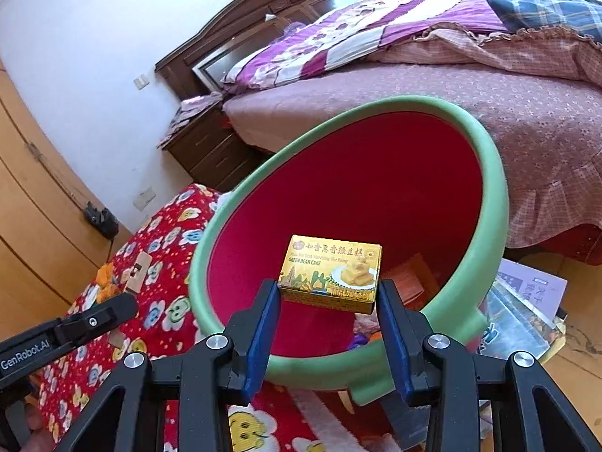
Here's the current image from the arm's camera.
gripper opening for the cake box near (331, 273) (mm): 40
